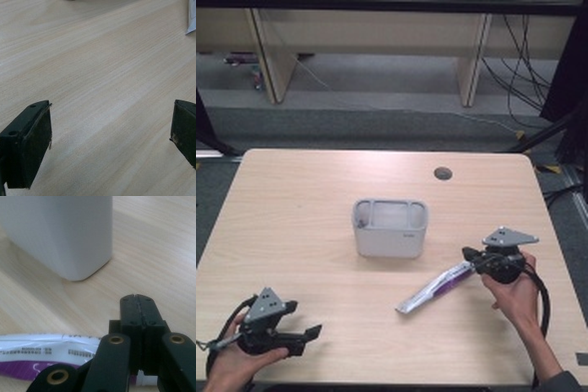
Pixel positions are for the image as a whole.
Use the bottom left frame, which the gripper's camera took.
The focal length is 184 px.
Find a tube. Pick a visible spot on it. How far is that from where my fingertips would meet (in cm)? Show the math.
Where the fingertips would meet: pixel (132, 307), depth ≈ 11.2 cm
Tube: pixel (15, 358), depth ≈ 12.2 cm
Ahead = object depth − fingertip depth = 12.2 − 11.2 = 1.0 cm
Right of the fingertips ≈ -7.7 cm
Down from the fingertips ≈ 3.5 cm
Straight-line distance = √(ahead² + right² + down²) = √(1.0² + (-7.7)² + 3.5²) = 8.5 cm
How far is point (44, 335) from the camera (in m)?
0.126
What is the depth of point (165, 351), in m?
0.067
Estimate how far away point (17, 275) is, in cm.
20.2
